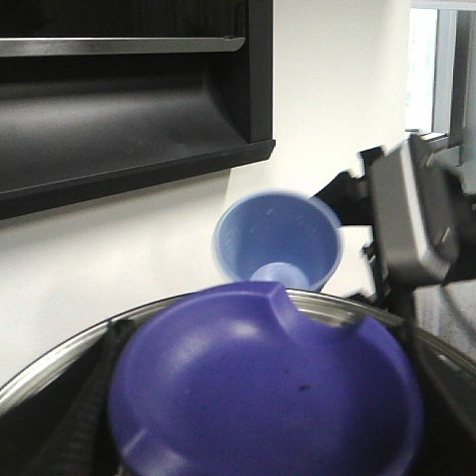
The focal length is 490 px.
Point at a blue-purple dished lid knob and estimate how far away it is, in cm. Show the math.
Position in the image: (230, 384)
Edge pixels: (113, 378), (415, 378)
Apparent size = 415 - 113 = 302 px
Actual size ≈ 5.0 cm
Depth = focal length × actual size / apparent size = 490 × 5.0 / 302 = 8.1 cm
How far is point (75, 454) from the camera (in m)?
0.067
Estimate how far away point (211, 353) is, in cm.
9.1
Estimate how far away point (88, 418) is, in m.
0.073
